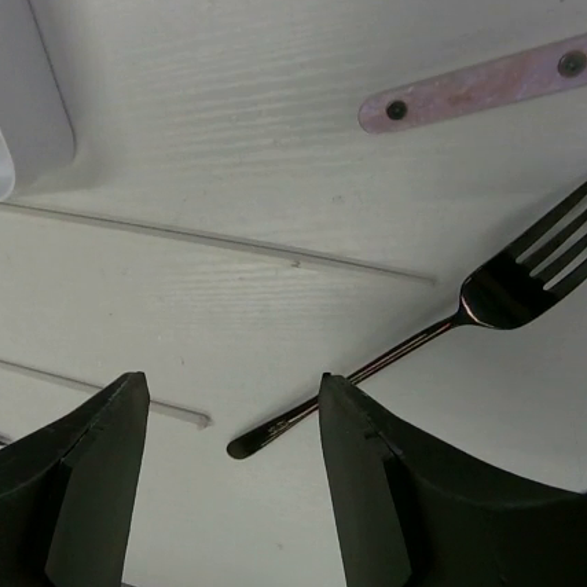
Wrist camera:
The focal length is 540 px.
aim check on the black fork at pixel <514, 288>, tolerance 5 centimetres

No

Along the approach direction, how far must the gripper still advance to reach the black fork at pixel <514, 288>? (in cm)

3.1 centimetres

